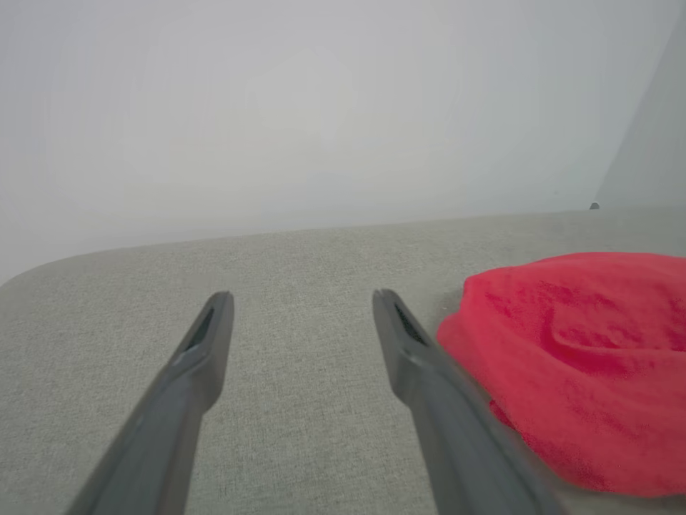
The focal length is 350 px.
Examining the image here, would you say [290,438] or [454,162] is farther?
[454,162]

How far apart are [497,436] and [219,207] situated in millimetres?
524

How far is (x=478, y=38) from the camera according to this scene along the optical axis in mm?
494

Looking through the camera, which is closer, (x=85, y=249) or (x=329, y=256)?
(x=329, y=256)

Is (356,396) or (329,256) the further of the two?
(329,256)

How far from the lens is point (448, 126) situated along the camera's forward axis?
0.561 metres

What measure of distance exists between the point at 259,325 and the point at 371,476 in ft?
0.441

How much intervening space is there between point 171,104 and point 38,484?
41.3 centimetres

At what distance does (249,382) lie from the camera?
0.242 m

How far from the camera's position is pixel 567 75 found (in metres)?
0.570

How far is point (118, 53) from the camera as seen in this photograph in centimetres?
37.5

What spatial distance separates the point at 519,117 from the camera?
0.589m

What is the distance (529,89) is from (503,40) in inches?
3.75

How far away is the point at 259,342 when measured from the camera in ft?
0.882

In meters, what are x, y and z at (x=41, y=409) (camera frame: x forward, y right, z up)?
(0.219, -0.207, -0.106)

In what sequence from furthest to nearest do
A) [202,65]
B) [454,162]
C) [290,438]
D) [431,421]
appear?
[454,162] > [202,65] > [290,438] > [431,421]

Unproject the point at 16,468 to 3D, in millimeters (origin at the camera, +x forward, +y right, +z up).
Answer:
(188, -198, -130)

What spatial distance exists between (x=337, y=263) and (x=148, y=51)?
339 millimetres

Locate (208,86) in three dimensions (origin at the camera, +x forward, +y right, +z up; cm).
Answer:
(42.7, -17.2, 21.9)

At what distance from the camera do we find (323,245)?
0.370 meters

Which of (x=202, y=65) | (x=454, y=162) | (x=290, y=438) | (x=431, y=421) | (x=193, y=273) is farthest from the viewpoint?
(x=454, y=162)

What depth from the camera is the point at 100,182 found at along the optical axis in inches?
17.82

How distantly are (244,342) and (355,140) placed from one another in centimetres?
36.8
